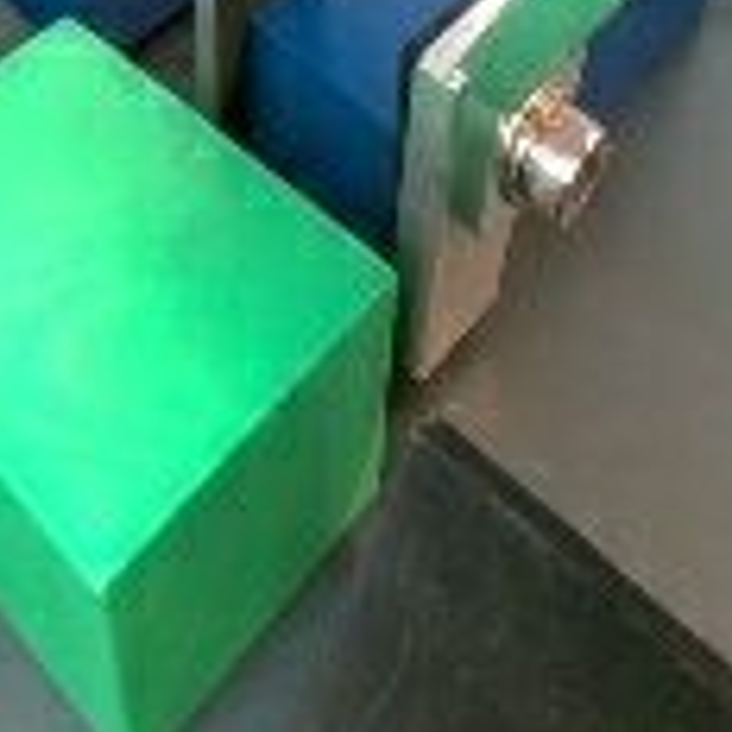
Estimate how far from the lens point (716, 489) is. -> 5.5 in.
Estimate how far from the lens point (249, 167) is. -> 4.8 in.
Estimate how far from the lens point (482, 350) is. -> 5.9 in.
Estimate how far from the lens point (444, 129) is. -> 5.1 in.
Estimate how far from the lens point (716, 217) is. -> 6.7 in.
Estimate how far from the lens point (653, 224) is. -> 6.6 in.
